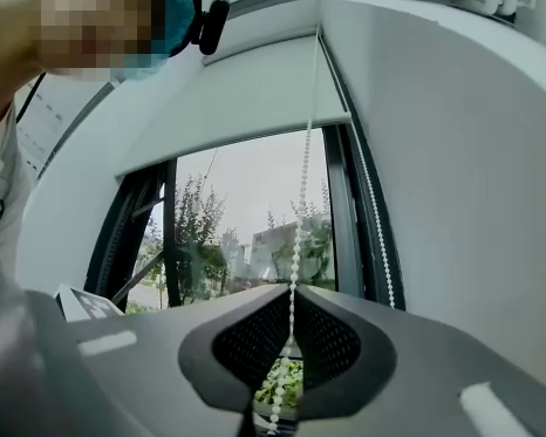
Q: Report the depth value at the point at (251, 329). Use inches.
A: 2.9 inches
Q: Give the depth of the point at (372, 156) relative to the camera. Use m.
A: 0.266 meters
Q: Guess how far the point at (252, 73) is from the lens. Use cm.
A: 54.7 centimeters
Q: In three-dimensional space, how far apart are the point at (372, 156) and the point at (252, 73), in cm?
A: 58.2 centimeters
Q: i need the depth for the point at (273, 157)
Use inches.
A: 23.0 inches
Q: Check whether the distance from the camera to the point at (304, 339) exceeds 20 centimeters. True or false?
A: false
